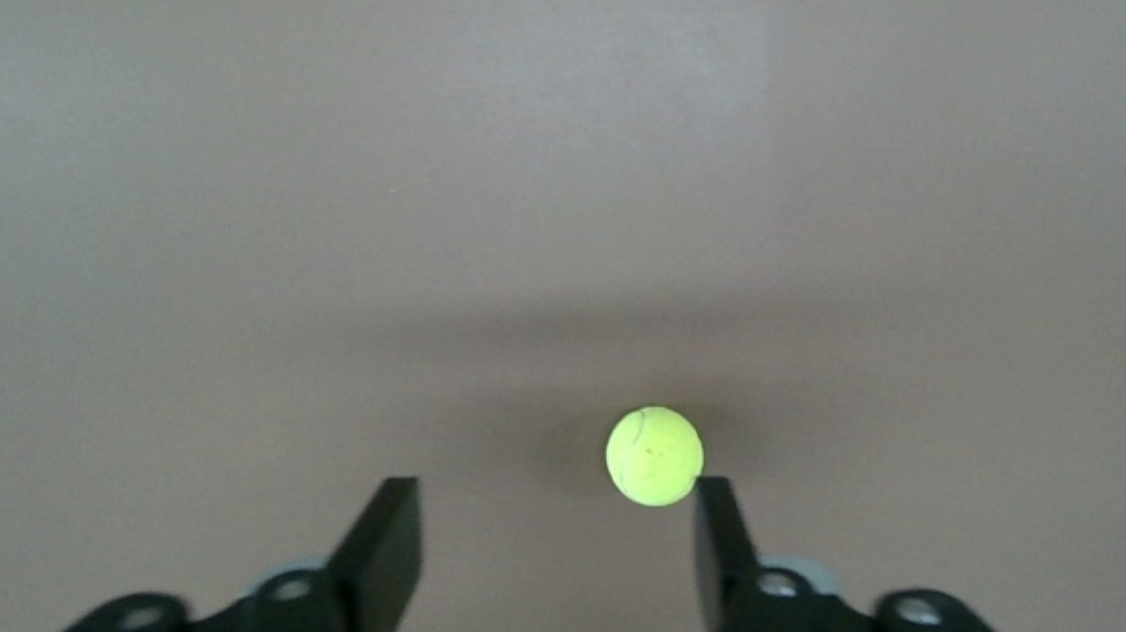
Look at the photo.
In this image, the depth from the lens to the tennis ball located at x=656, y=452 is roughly 487 millimetres.
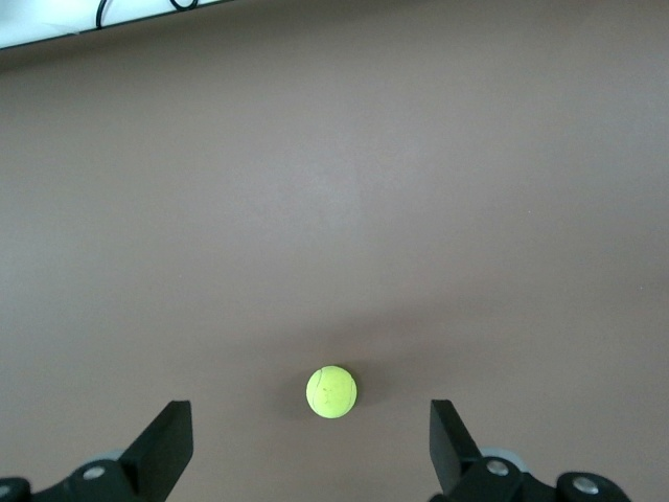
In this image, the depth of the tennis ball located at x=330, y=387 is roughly 508 millimetres.
